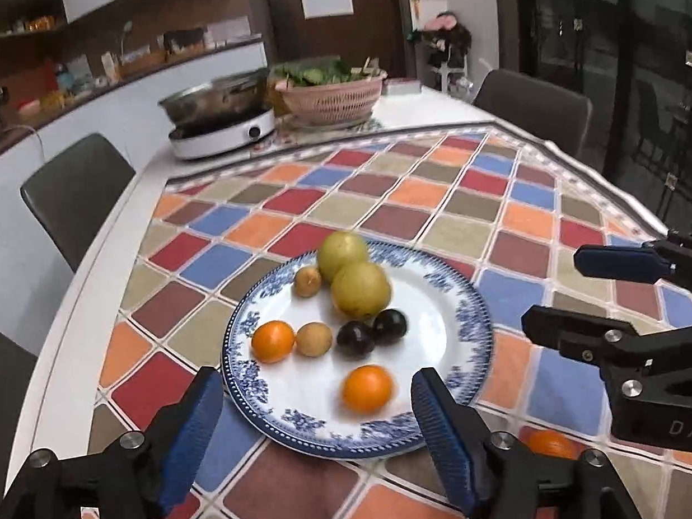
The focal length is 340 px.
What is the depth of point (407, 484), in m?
0.183
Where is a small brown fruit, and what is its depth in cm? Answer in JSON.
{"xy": [316, 337], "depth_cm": 25.4}
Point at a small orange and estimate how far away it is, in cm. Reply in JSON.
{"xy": [275, 337], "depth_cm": 25.6}
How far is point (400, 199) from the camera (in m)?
0.427
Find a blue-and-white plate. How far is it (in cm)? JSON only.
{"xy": [291, 398], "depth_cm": 23.6}
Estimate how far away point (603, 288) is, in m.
0.263
